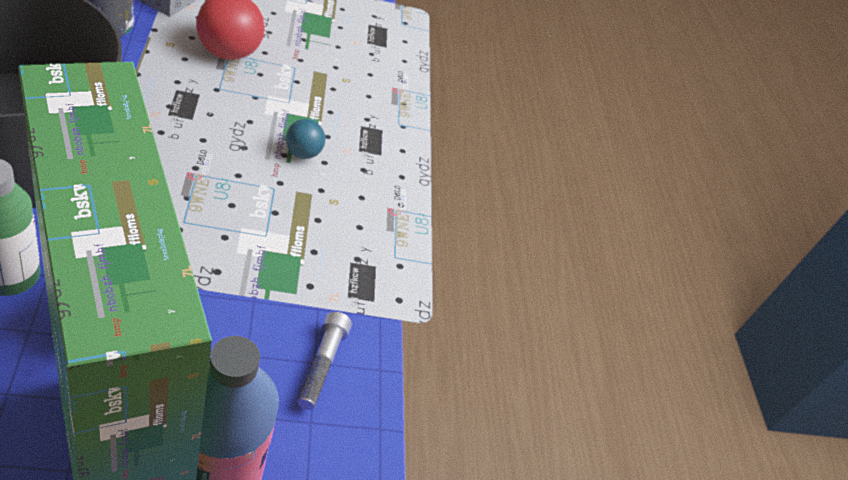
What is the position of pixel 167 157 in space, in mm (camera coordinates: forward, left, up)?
(845, 262, 84)

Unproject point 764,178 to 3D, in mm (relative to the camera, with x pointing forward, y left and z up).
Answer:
(2608, -1075, 194)

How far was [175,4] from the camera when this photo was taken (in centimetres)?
99.3

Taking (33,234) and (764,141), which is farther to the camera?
(764,141)

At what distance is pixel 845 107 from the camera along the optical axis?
3042mm

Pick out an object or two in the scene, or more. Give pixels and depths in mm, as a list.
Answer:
- ball (305,139): 862 mm
- bolt (324,358): 709 mm

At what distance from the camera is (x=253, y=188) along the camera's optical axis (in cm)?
84.6

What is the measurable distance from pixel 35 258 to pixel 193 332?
0.411 metres

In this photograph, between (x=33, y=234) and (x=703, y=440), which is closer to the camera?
(x=33, y=234)

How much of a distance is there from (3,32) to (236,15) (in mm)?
236

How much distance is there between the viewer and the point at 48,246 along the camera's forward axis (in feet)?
1.186

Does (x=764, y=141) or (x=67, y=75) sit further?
(x=764, y=141)

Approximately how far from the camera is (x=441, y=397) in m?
1.763

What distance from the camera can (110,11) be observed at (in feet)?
2.982

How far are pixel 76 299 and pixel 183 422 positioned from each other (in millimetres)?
84

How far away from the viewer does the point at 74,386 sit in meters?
0.339

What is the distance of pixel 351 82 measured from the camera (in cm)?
100.3

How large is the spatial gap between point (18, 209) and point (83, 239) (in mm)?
319
